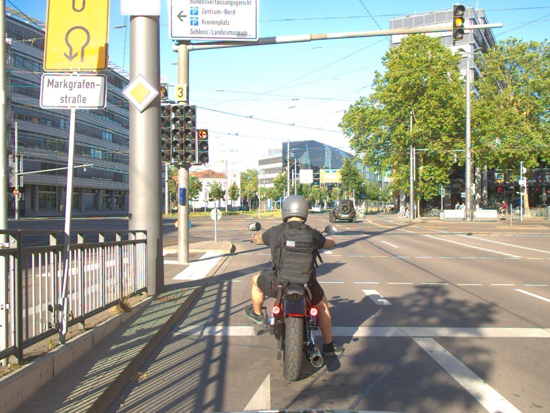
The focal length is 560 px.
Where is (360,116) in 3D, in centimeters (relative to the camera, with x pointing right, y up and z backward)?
(984, 985, -6376)

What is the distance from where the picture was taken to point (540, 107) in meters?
59.7

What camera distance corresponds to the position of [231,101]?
25408 millimetres

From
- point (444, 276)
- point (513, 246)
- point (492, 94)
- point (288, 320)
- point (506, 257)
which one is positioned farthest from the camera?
point (492, 94)

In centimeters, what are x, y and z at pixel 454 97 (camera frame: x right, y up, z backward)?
(1948, 1126, -5991)

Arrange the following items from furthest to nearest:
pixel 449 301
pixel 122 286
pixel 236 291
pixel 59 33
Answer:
pixel 236 291, pixel 449 301, pixel 122 286, pixel 59 33

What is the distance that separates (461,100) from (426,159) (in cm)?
890

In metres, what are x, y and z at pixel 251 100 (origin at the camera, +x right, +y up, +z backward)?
(-1.08, 4.67, -25.67)

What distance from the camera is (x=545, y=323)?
7.35 meters

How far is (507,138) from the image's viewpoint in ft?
195

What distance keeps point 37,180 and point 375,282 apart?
2908 inches

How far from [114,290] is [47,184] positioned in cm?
7801

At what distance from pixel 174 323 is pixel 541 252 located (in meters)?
15.6

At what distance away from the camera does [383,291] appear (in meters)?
9.93

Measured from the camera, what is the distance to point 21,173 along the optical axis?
7001 cm

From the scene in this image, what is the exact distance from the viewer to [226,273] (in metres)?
12.2

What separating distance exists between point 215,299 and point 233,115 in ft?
59.0

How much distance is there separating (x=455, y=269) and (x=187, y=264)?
21.6 ft

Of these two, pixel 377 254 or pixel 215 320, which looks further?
pixel 377 254

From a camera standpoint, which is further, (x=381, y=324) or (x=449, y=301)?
(x=449, y=301)

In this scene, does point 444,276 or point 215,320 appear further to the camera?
point 444,276

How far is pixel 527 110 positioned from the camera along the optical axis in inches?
2397

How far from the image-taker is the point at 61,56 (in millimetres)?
5306
